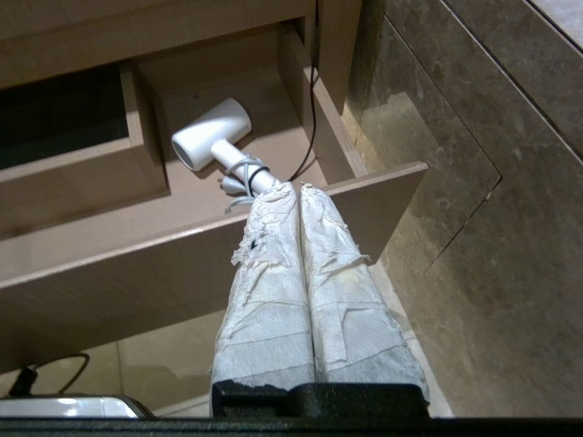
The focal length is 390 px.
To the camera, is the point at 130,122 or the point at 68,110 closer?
the point at 130,122

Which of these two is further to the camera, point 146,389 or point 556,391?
point 146,389

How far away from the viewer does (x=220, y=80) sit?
29.04 inches

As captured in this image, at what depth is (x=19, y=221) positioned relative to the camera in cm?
57.9

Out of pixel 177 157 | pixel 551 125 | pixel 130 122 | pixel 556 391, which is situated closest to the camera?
pixel 551 125

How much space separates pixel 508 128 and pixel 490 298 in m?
0.223

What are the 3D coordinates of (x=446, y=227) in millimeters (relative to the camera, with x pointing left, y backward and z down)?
(-214, -566, 12)

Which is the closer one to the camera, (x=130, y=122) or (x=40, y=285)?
(x=40, y=285)

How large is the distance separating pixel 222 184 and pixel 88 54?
261 millimetres

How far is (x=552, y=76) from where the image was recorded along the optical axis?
0.344 meters

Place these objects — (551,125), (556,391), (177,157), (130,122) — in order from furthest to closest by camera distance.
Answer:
(177,157), (130,122), (556,391), (551,125)

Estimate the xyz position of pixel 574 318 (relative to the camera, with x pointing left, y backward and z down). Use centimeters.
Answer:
(-26.9, -39.5, 9.6)

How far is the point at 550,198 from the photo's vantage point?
14.99 inches

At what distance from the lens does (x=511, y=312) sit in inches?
19.03

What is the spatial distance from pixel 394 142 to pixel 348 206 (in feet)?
0.861

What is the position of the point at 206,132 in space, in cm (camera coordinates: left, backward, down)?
(13.6, -61.3, -13.5)

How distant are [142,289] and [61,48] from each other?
1.115ft

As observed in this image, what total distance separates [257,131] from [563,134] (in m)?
0.458

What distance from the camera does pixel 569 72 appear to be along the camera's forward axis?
0.329m

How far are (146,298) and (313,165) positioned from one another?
1.120 feet

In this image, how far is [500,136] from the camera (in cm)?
41.8

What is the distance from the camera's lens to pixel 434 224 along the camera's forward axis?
599 mm

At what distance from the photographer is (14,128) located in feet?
2.482
